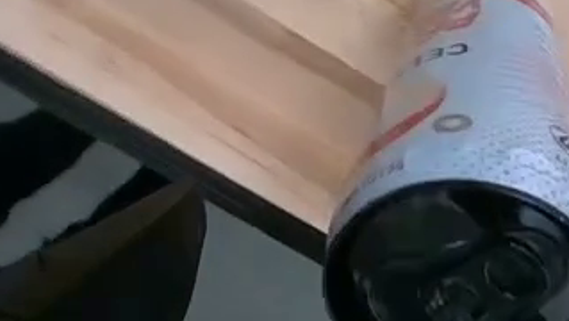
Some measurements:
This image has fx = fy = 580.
[INFO] the point at (x=122, y=166) depth value: 33.1 centimeters
[INFO] the point at (x=446, y=61) distance from viewpoint: 13.6 centimeters
[INFO] the point at (x=223, y=302) camera range: 36.4 centimeters
